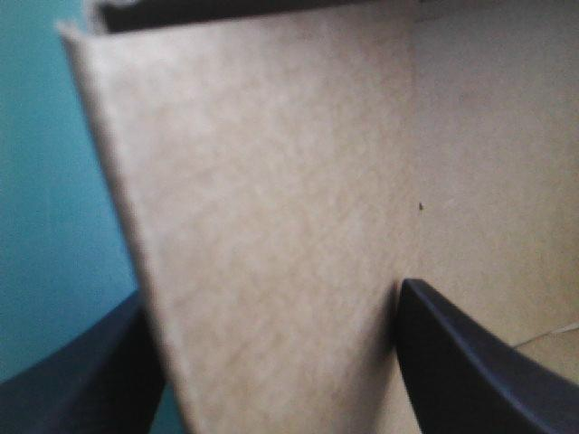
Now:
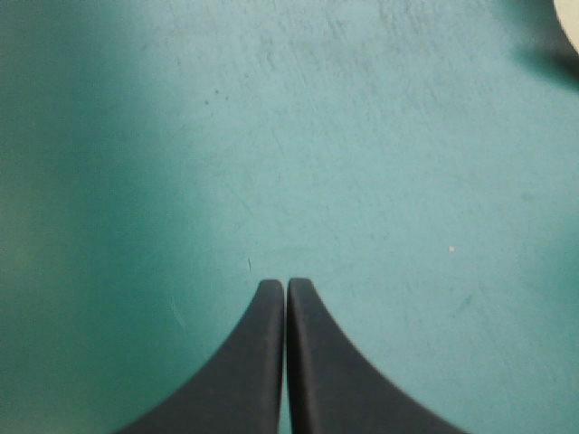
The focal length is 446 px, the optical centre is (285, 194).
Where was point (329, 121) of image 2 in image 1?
out of view
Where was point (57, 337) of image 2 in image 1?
out of view
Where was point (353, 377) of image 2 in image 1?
on the gripper
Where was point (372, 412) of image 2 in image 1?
on the gripper
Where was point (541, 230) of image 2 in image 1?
out of view
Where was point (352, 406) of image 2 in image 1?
on the gripper
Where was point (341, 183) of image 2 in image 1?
out of view
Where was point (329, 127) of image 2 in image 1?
out of view
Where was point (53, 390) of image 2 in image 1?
out of view
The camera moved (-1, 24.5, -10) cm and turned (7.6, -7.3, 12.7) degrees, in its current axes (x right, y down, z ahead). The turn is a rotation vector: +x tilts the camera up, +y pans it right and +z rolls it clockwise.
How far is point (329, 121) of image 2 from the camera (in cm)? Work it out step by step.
Same point in image 1: out of view, so can't triangulate
Depth by eye ~ 32.6 cm
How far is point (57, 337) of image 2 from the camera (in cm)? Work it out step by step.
Same point in image 1: out of view, so can't triangulate
Depth by eye ~ 25.4 cm
